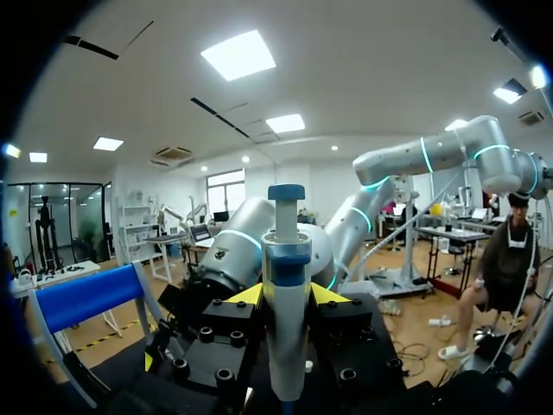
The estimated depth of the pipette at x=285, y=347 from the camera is 9.5 cm.
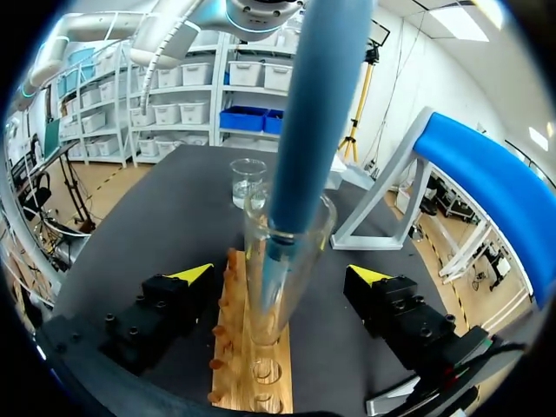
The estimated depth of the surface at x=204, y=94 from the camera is 175.6 cm.
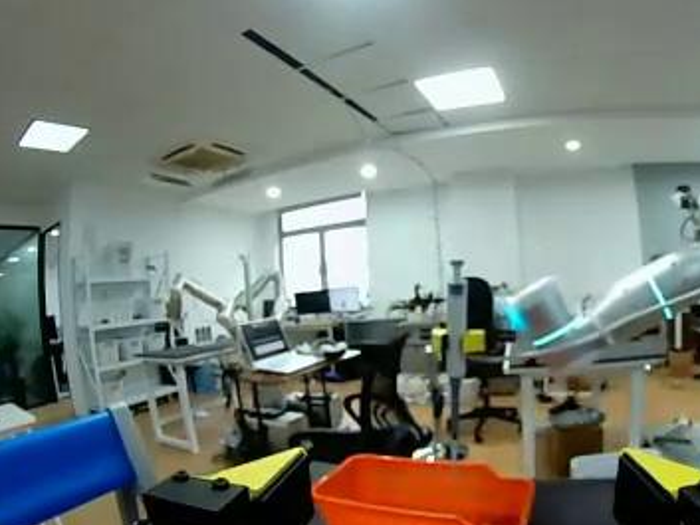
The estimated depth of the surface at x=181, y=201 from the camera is 539.6 cm.
